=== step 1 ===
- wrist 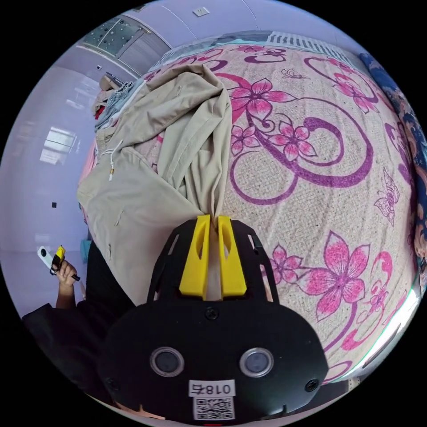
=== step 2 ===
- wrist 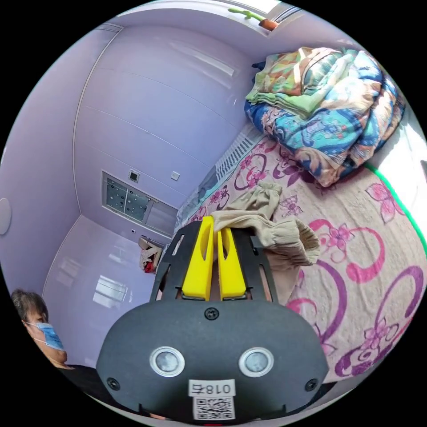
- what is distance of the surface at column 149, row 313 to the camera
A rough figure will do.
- Its depth is about 4 cm.
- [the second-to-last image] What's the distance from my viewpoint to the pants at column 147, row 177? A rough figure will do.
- Around 24 cm.
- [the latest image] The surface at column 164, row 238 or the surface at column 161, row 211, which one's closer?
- The surface at column 161, row 211 is the nearer one.
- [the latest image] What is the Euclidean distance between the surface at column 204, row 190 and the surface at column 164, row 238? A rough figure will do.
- roughly 169 cm
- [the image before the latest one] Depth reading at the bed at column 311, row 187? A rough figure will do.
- 14 cm.
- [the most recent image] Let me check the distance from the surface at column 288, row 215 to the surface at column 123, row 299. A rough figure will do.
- Close to 315 cm.
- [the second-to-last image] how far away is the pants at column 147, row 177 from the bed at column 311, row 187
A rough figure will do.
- Looks like 30 cm.
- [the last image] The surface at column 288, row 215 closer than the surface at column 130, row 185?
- Yes.
